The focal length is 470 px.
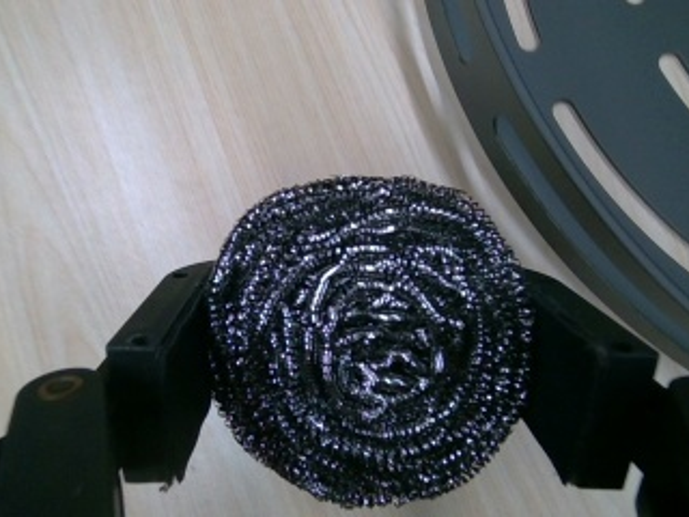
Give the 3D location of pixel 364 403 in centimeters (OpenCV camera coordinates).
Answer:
(0.3, 2.0, 6.6)

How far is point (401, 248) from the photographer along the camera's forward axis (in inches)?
2.60

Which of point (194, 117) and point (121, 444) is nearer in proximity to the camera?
point (121, 444)

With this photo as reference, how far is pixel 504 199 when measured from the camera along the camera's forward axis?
0.564 feet

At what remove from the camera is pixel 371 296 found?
65mm

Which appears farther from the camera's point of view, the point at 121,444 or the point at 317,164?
the point at 317,164

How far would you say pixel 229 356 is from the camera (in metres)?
0.068

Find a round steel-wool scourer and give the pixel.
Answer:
(371, 341)

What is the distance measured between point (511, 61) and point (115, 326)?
0.569 ft

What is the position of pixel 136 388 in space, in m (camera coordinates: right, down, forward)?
(-0.029, 0.018, 0.063)

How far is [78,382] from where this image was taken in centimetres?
6.2

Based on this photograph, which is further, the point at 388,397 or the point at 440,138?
the point at 440,138

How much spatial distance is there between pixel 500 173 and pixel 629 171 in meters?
0.046

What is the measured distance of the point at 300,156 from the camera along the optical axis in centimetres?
17.1

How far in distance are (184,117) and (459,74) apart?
0.101m

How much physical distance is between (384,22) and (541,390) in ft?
0.476

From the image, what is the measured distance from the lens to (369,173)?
0.171 meters

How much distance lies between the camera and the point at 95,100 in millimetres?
169
